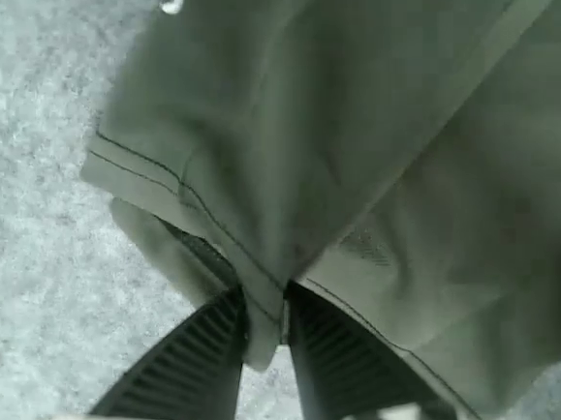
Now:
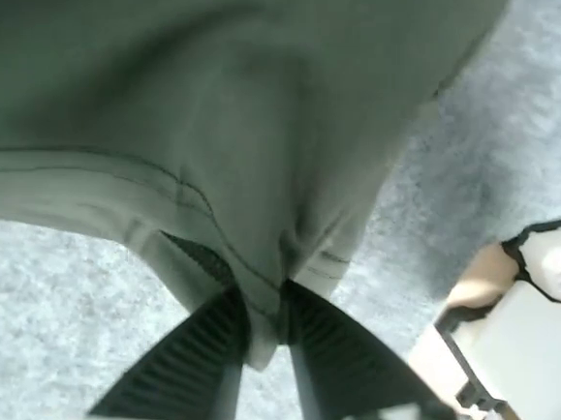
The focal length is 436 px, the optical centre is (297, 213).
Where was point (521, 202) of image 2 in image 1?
out of view
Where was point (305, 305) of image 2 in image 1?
on the gripper
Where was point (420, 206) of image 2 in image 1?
[554, 399]
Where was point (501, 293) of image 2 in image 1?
out of view
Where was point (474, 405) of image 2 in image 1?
out of view
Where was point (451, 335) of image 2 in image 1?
out of view
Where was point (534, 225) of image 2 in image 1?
out of view
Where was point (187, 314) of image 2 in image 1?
hidden
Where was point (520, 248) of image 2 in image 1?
out of view
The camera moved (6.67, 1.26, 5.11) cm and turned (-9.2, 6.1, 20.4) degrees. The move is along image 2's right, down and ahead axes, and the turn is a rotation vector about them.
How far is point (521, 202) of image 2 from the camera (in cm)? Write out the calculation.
Match in image 1: out of view, so can't triangulate
Depth ≈ 19.0 cm
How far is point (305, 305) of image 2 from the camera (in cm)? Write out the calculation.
Match in image 1: it moves with the camera, so can't triangulate
Depth ≈ 12.0 cm
